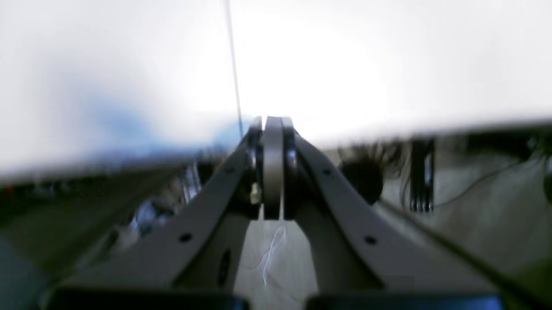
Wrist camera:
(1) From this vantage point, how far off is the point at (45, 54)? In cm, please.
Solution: 12.1 cm.
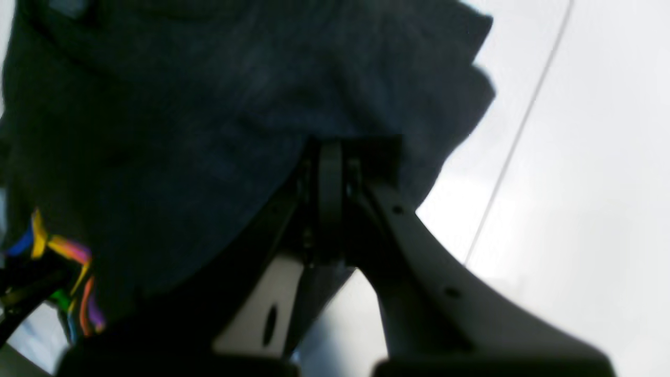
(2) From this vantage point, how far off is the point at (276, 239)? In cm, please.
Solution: 7.2 cm.
